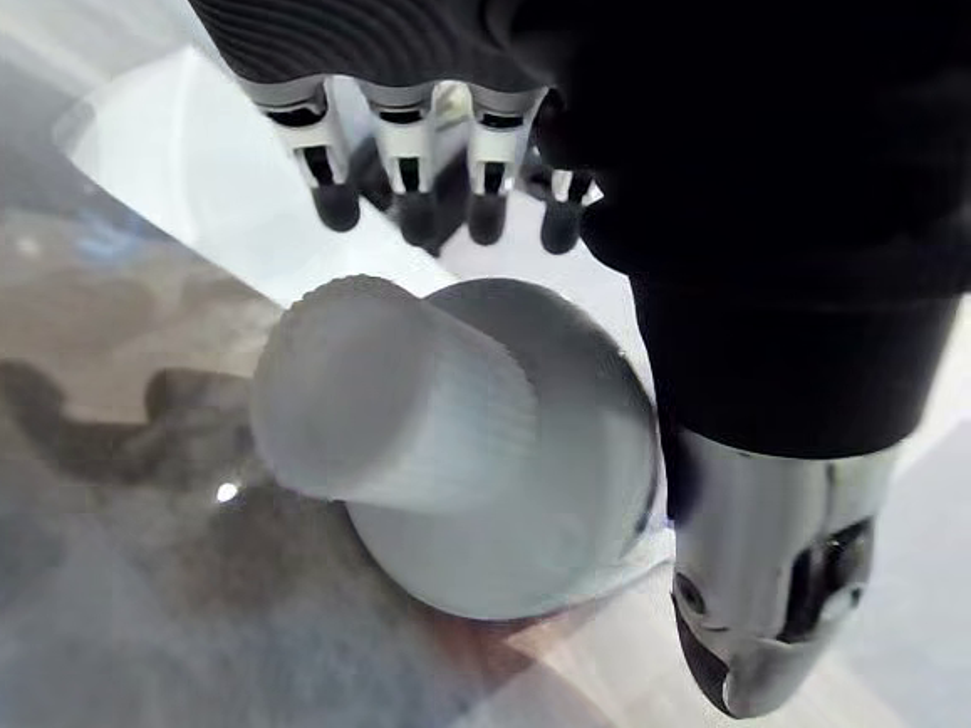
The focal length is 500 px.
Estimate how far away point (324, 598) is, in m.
0.065
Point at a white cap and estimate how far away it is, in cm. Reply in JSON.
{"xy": [388, 405], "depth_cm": 5.4}
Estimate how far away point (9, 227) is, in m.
0.081
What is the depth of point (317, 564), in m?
0.070
